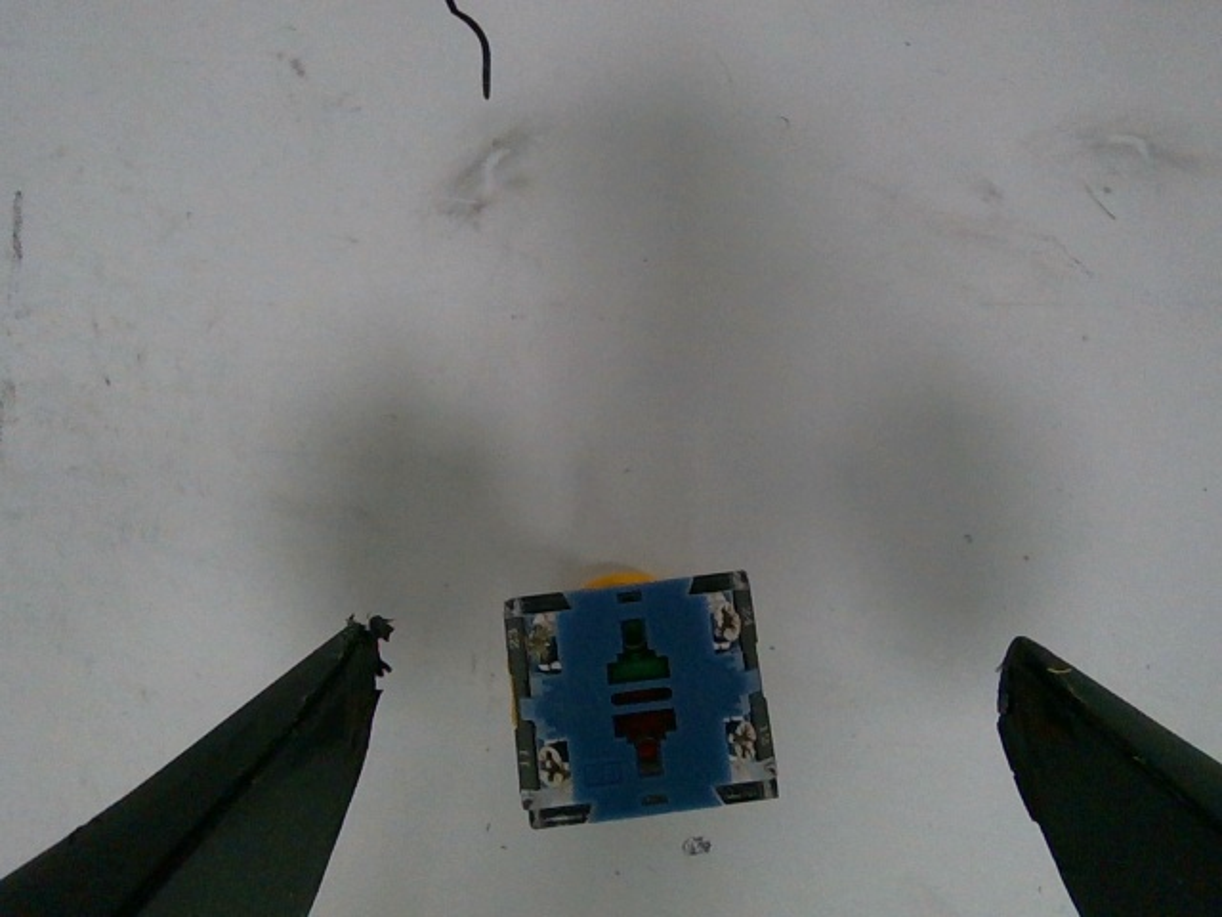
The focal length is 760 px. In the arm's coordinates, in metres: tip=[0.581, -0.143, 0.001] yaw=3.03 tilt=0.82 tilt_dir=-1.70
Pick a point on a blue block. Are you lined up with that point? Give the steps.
Blue block: at (642, 696)
Spot straight below the gripper: (679, 629)
Offset right in the picture ≈ -0.005 m
Offset up in the picture ≈ -0.009 m
Picture right, in the arm's axes = (cos(yaw), sin(yaw)) = (cos(3.03), sin(3.03)) = (-0.994, 0.111)
Picture up, in the arm's axes = (-sin(yaw), cos(yaw)) = (-0.111, -0.994)
Move = offset right × picture right + offset up × picture up = -0.005 × (-0.994, 0.111) + (-0.009) × (-0.111, -0.994) = (0.006, 0.008) m
New position = tip + move = (0.581, -0.143) + (0.006, 0.008) = (0.587, -0.135) m
Distance to move = √(0.006² + 0.008²) = 0.010 m
Lined up (within 0.02 m)? 0.010 < 0.02, so yes
